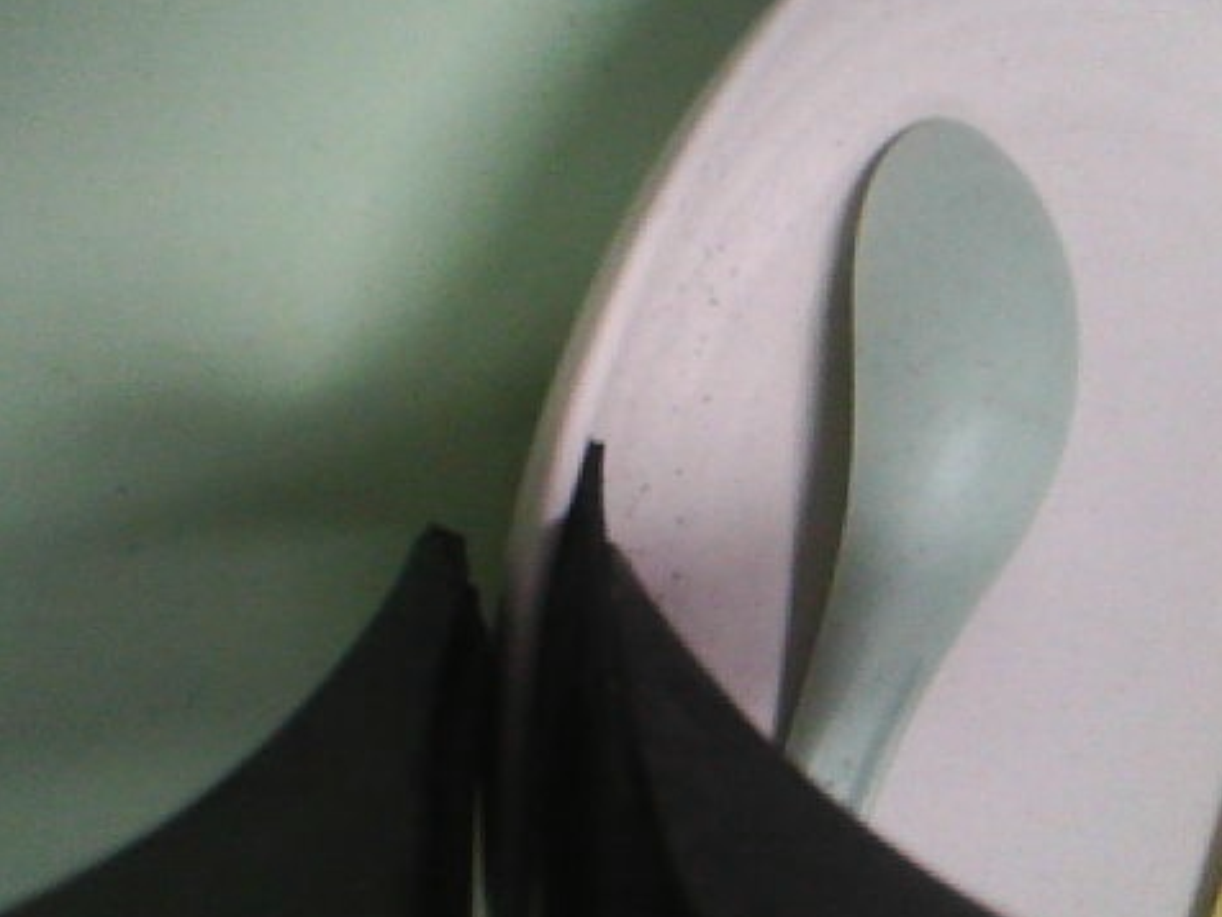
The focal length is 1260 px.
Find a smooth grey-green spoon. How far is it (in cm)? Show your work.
Position in the image: (966, 304)
Edges: (910, 716), (988, 143)
Size in pixels = √((988 − 910)² + (716 − 143)²) = 578 px
Real size ≈ 7.9 cm
Distance = focal length × real size ÷ size in pixels = 1260 × 7.9 ÷ 578 = 17.2 cm
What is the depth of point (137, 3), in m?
0.134
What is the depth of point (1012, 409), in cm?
17.1
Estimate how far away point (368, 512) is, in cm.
14.4
